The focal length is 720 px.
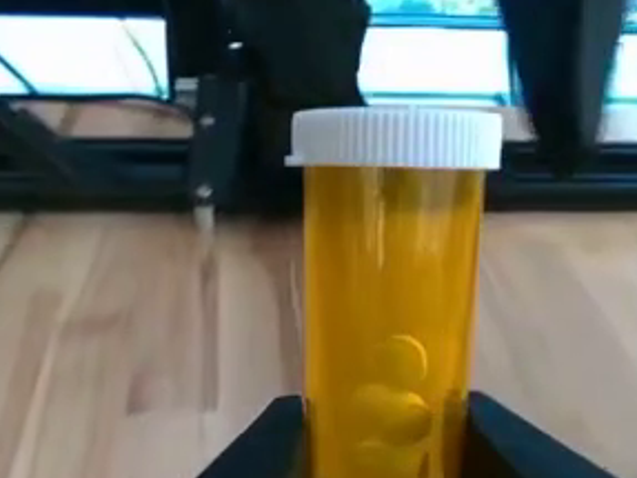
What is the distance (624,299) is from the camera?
17.04 inches

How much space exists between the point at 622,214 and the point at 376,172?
0.48 metres

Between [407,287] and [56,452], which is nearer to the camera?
[407,287]

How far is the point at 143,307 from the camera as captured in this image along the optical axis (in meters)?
0.40

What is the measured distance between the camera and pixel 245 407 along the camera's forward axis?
1.108 ft

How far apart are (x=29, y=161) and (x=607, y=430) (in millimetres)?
366

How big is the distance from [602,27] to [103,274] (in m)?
0.35

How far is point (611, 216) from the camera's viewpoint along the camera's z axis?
0.52 m

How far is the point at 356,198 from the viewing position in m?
0.09

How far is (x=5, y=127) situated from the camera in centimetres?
43.9

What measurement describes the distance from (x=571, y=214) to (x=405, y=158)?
0.46 meters

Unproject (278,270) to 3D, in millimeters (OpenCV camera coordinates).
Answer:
(-24, 19, 435)

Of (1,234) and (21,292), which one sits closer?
(21,292)

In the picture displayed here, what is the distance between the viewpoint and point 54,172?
1.502 feet

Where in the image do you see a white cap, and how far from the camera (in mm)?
(396,138), 89 mm

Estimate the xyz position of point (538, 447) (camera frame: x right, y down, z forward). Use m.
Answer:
(0.026, 0.025, 0.083)

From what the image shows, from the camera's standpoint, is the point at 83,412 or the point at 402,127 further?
the point at 83,412

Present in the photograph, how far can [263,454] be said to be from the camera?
82 mm
